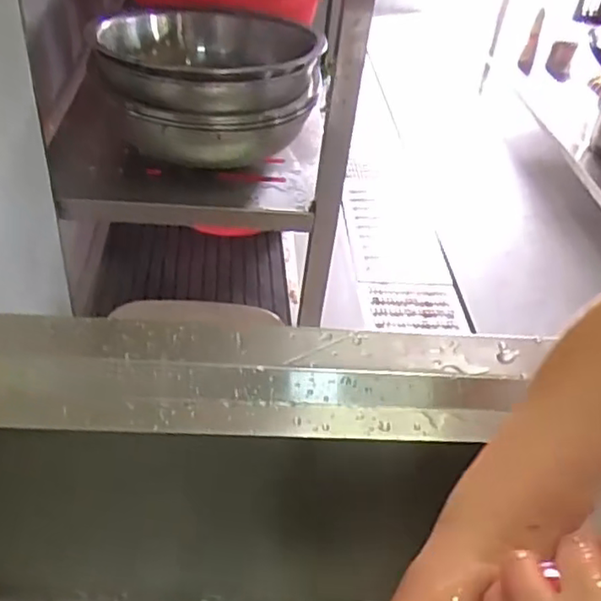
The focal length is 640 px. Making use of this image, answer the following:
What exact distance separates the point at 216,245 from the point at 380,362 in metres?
0.946

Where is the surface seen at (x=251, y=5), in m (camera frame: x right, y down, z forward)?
(-0.095, -0.577, 1.245)

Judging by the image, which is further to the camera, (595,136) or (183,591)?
(595,136)

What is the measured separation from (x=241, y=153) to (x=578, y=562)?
0.833 meters

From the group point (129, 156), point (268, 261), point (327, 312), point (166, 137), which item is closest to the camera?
point (166, 137)

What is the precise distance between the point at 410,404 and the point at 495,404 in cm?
6.7

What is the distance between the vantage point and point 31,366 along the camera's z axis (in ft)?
1.557

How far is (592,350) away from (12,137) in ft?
2.540

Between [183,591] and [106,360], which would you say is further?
[183,591]

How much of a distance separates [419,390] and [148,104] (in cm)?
61.4

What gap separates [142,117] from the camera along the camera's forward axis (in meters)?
0.931

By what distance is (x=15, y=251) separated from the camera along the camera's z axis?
0.978 metres

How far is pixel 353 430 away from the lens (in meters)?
0.489

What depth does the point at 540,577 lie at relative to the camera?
11.30 inches

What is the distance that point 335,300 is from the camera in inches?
69.34

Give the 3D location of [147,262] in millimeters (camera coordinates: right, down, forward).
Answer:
(-322, -81, 1337)

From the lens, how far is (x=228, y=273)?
1.463m

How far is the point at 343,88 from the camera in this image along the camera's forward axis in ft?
2.789

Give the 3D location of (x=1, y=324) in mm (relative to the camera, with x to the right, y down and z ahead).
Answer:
(-234, 19, 494)

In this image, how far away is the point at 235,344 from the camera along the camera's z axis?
0.508m

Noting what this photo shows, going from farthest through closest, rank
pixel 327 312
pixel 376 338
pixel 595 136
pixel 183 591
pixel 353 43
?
pixel 595 136
pixel 327 312
pixel 353 43
pixel 183 591
pixel 376 338

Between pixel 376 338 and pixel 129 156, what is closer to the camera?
pixel 376 338

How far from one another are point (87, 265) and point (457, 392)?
2.477 ft
